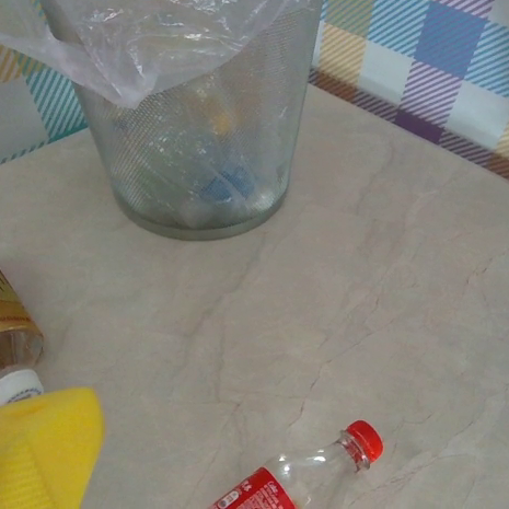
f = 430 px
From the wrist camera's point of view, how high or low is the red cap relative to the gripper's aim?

down by 186 millimeters

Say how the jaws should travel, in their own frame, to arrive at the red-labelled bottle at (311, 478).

left by 2 millimeters / down by 232 millimeters / forward by 150 millimeters

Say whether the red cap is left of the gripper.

no

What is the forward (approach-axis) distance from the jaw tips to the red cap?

156 millimeters

